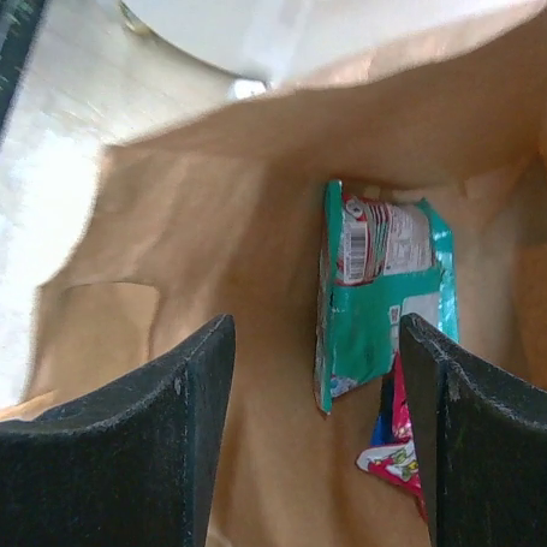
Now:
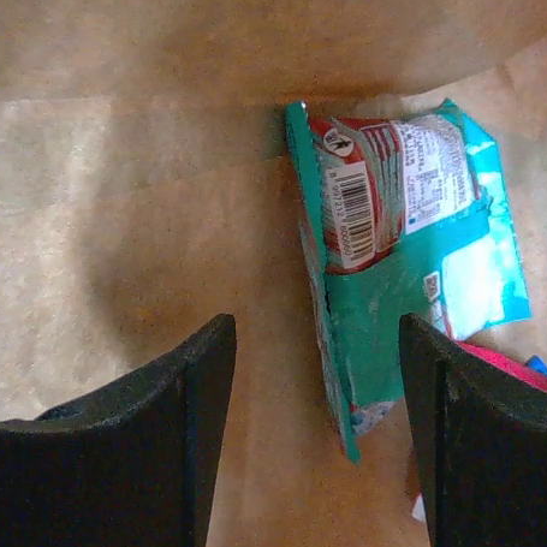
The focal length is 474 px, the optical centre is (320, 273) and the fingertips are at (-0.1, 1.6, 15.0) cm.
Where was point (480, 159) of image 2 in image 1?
[439, 241]
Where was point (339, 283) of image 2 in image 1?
[339, 291]
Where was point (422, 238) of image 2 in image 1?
[393, 280]
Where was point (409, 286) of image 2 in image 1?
[379, 308]
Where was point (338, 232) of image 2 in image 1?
[344, 260]
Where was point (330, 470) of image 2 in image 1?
[307, 417]
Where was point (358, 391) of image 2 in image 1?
[337, 366]
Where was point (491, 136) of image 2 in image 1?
[448, 227]
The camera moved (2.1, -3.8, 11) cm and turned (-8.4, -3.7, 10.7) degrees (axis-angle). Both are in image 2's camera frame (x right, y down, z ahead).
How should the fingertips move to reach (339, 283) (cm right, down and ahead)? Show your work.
Match in image 1: (339, 291)
Lens distortion: small
Corrected for the turn = (339, 291) rotated by (8.4, 3.7, -10.7) degrees = (366, 215)
Disparity in y = 215 − 283 = -68 px
Pixels from centre = 215 − 273 = -58 px
Depth = (focal length × move down − pixels from centre × move ahead) / disparity = (474 × (-3.8) − (-58) × 11) / (-68) = (-1801.2 − (-638)) / (-68) = -1163.2 / (-68) = 17.1 cm
Right of the camera = (x − centre x) × depth / focal length = (339 − 320) × 17.1 / 474 = 0.7 cm
Down from the camera = (y − centre y) × depth / focal length = (283 − 273) × 17.1 / 474 = 0.4 cm
From the fingertips = (right, down, depth) − fingertips = (0.7, 0.4, 17.1) − (-0.1, 1.6, 15.0) = (0.8, -1.2, 2.1) cm
If I closed now, would that point be between the fingertips? no
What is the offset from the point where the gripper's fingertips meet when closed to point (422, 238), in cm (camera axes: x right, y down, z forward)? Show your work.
Match in image 1: (393, 280)
Lens distortion: small
Corrected for the turn = (393, 280) rotated by (8.4, 3.7, -10.7) degrees = (419, 193)
Disparity in y = 193 − 238 = -45 px
Pixels from centre = 193 − 273 = -80 px
Depth = (focal length × move down − pixels from centre × move ahead) / disparity = (474 × (-3.8) − (-80) × 11) / (-45) = (-1801.2 − (-880)) / (-45) = -921.2 / (-45) = 20.5 cm
Right of the camera = (x − centre x) × depth / focal length = (422 − 320) × 20.5 / 474 = 4.4 cm
Down from the camera = (y − centre y) × depth / focal length = (238 − 273) × 20.5 / 474 = -1.5 cm
From the fingertips = (right, down, depth) − fingertips = (4.4, -1.5, 20.5) − (-0.1, 1.6, 15.0) = (4.5, -3.1, 5.5) cm
If I closed now, would that point be between the fingertips? no
